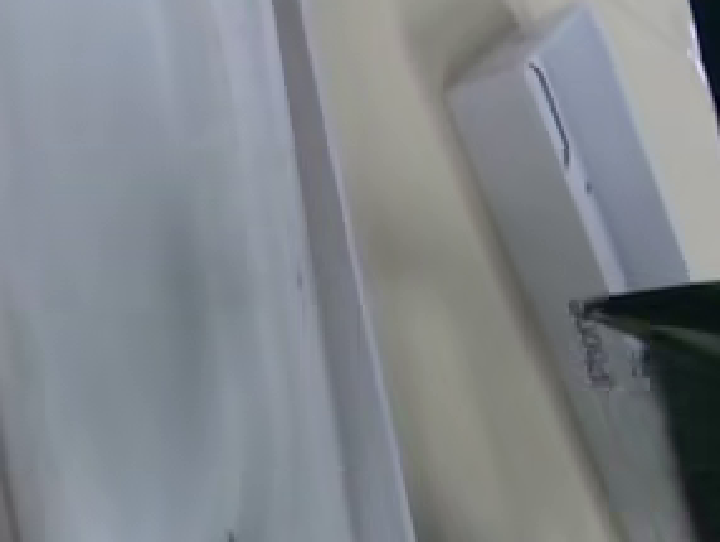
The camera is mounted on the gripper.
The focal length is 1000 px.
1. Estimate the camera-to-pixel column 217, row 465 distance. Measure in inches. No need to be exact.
Around 6 inches
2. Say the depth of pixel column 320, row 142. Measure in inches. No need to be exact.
Around 8 inches
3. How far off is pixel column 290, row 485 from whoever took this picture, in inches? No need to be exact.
Around 6 inches
